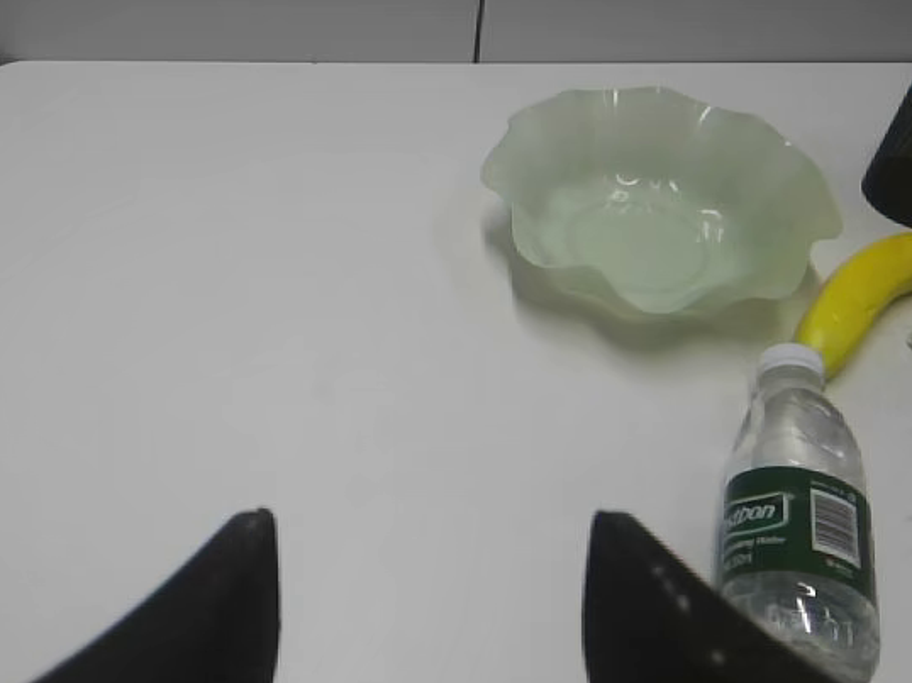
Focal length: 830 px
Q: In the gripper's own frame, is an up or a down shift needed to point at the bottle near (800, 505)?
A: For pointing at the bottle near (800, 505), the required vertical shift in the gripper's frame is down.
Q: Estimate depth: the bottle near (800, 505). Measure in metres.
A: Estimated at 0.348m.
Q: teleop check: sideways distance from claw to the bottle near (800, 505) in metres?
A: Roughly 0.157m to the right for the bottle near (800, 505).
